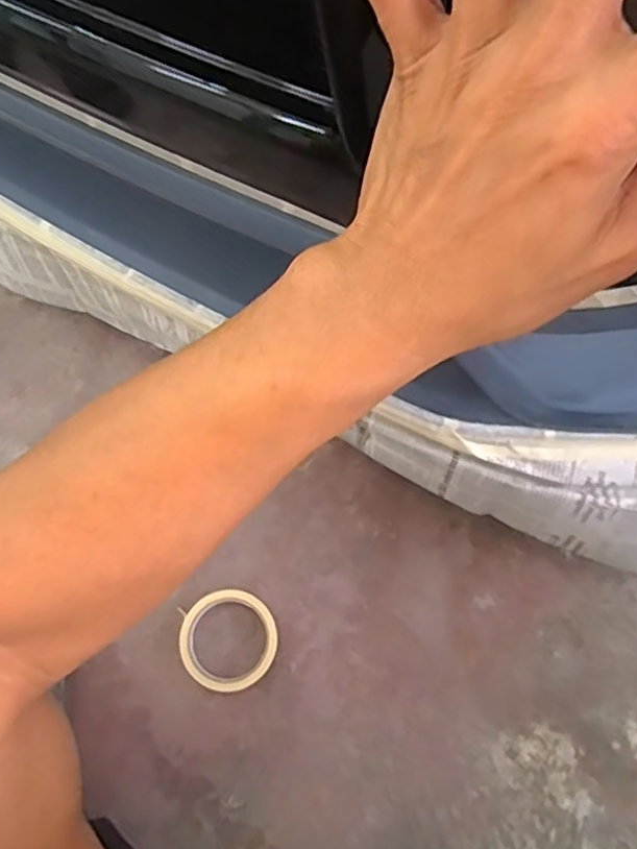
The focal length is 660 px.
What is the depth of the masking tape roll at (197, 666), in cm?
67.3
